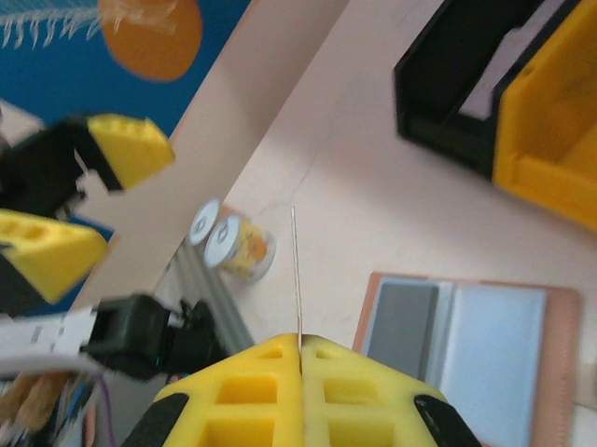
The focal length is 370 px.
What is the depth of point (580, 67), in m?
0.22
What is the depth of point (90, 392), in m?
0.77
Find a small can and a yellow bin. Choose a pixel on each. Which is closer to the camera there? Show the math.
Small can: at (239, 247), depth: about 45.3 cm
Yellow bin: at (546, 144), depth: about 23.8 cm
Depths: 23.8 < 45.3
Answer: yellow bin
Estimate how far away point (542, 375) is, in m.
0.21
